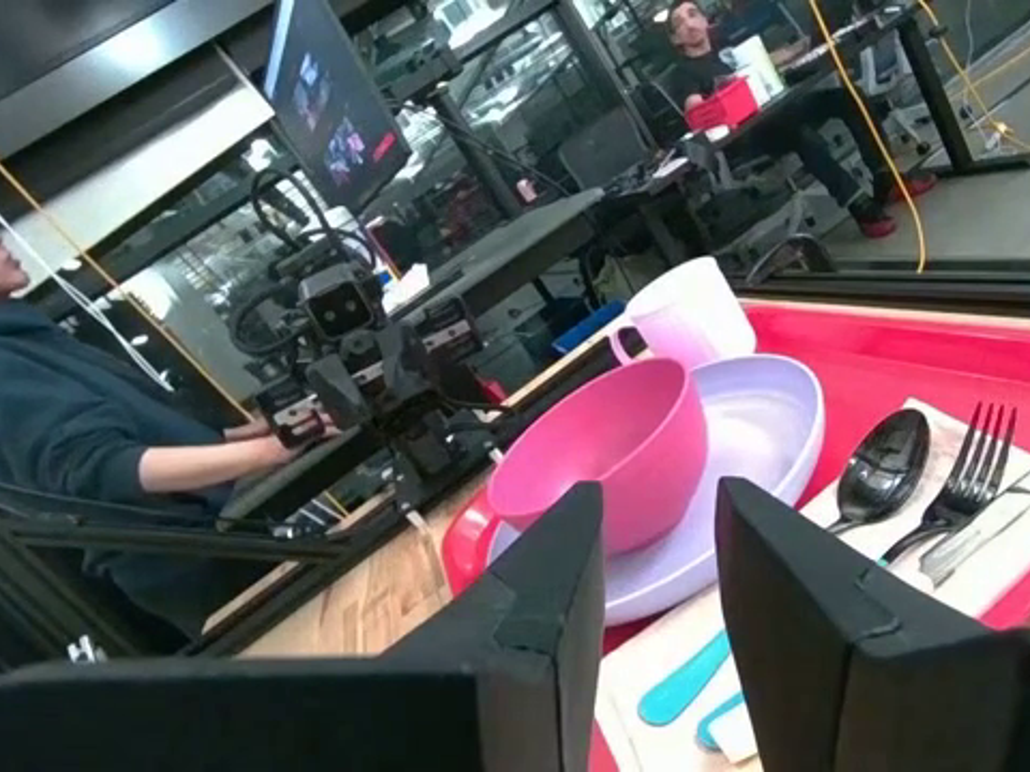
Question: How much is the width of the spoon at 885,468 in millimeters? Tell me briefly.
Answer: About 34mm.

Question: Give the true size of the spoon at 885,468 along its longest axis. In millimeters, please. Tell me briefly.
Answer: I'd guess 68mm.

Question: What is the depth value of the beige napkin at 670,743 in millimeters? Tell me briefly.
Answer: Estimated at 293mm.

